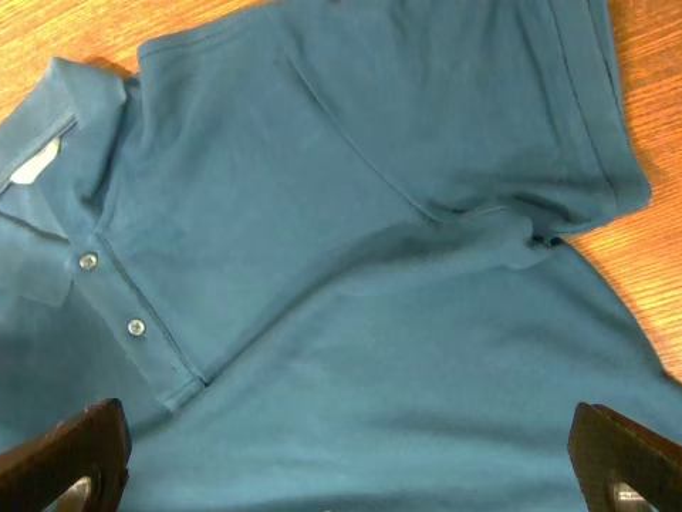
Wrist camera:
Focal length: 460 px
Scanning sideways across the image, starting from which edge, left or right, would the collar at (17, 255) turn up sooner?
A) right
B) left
B
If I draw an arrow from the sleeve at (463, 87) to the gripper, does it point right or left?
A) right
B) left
B
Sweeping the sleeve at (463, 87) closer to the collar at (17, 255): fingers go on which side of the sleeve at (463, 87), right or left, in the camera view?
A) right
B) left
A
